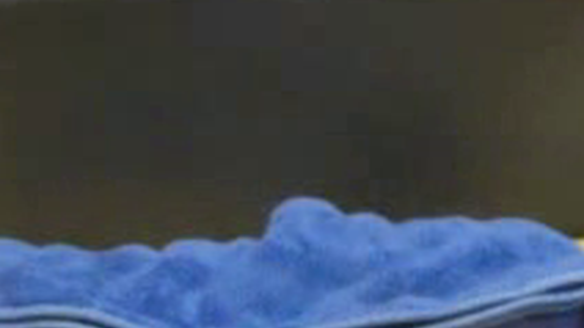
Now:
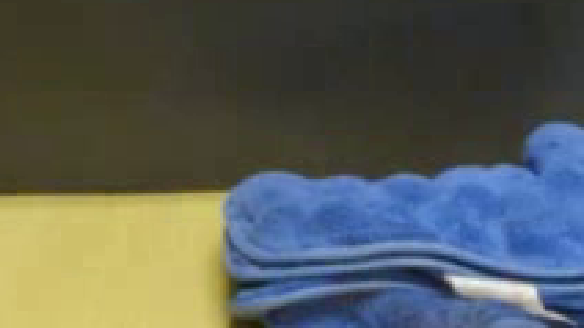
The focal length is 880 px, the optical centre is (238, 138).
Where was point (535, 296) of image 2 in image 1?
out of view
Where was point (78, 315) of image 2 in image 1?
out of view
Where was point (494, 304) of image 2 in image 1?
out of view
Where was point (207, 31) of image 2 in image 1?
out of view
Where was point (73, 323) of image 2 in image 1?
out of view
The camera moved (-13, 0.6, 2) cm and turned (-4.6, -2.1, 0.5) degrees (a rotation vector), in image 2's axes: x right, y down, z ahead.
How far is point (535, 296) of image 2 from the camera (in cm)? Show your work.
Same point in image 1: out of view, so can't triangulate
Depth by eye: about 33.7 cm
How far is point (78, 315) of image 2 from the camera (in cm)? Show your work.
Same point in image 1: out of view, so can't triangulate
Depth by eye: about 40.6 cm
